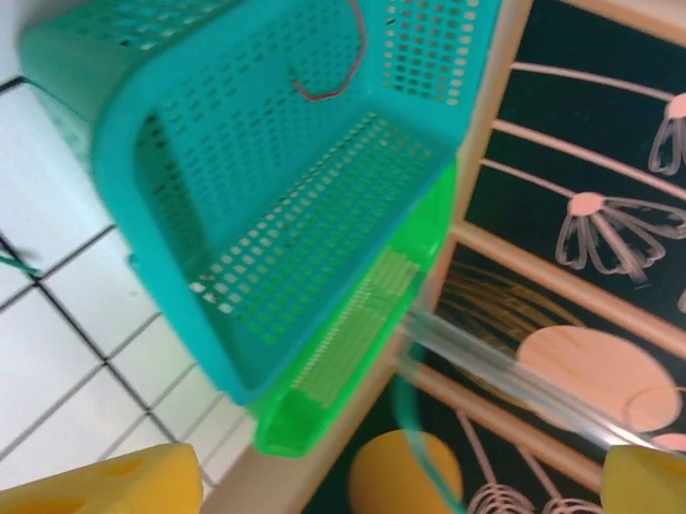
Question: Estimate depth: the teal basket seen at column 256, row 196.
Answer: Looks like 40.6 centimetres.

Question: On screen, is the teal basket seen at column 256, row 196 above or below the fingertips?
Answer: In the image, the teal basket seen at column 256, row 196 is above the fingertips.

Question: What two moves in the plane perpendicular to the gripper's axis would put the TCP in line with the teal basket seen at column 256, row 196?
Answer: The gripper should go 11.7 centimetres left and 3.9 centimetres down.

